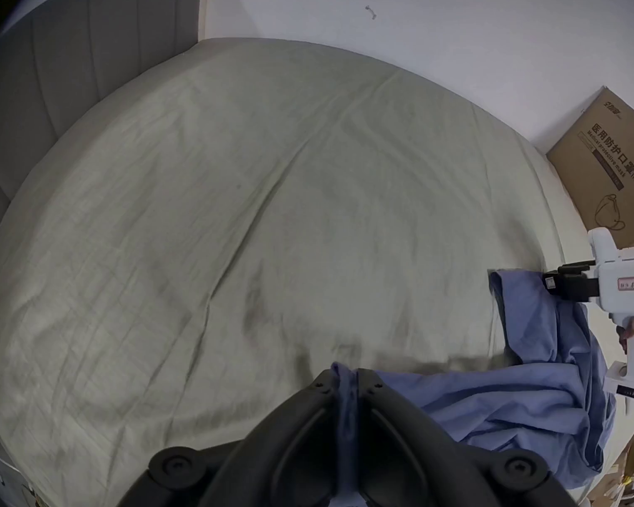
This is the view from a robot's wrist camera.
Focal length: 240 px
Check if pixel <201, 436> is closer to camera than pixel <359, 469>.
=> No.
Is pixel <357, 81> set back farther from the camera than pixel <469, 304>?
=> Yes.
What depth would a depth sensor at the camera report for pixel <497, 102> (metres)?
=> Close to 0.596m.
